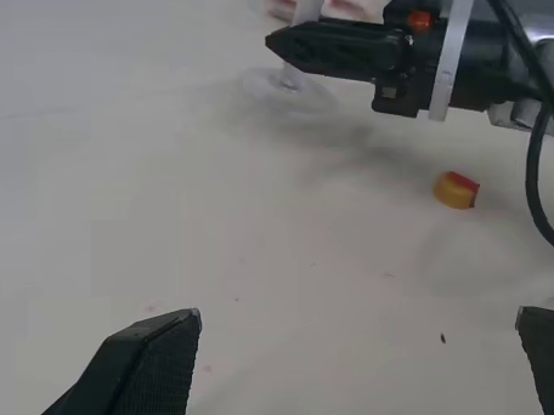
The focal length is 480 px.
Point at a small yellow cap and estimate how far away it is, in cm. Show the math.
Position in the image: (457, 188)
Edges: (435, 181), (475, 199)
Apparent size = √((475 - 435)² + (199 - 181)²) = 44 px
Physical size ≈ 3.0 cm
Depth = focal length · physical size / apparent size = 480 · 3.0 / 44 = 32.7 cm
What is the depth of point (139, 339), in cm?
7.7
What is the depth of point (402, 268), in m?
0.271
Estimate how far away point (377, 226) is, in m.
0.293
